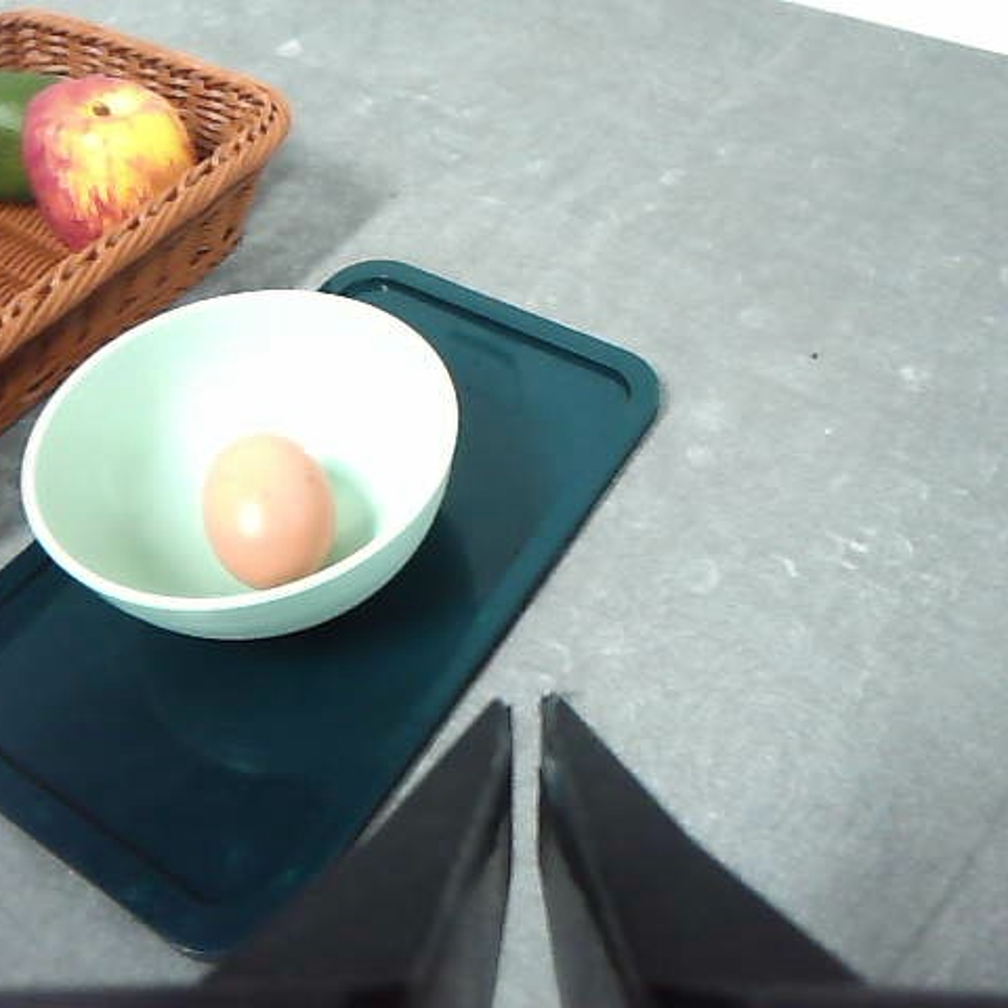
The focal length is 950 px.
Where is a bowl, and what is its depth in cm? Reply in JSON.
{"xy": [318, 368], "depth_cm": 33.8}
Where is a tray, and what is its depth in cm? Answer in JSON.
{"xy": [192, 771], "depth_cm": 29.3}
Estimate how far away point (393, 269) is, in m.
0.432
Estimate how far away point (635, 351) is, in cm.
41.0
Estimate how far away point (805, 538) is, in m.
0.349
